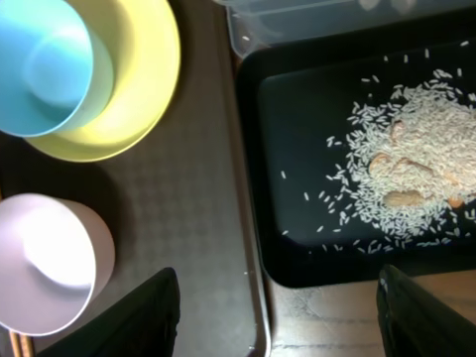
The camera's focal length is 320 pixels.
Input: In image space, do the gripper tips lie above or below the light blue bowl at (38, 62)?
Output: The gripper tips appear below the light blue bowl at (38, 62) in the shot.
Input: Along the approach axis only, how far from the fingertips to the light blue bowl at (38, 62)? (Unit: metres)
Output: Looks like 0.250 metres.
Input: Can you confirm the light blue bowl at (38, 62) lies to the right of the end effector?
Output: no
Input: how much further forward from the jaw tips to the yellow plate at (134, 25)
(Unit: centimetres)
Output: About 25.4 centimetres, forward only.
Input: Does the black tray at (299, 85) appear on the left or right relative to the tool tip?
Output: My answer: right.
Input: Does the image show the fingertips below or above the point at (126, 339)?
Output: In the image, the fingertips are above the point at (126, 339).
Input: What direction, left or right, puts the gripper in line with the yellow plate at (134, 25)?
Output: Left, judging by the image.
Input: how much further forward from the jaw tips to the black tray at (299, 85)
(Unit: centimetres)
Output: Estimated 21.8 centimetres.
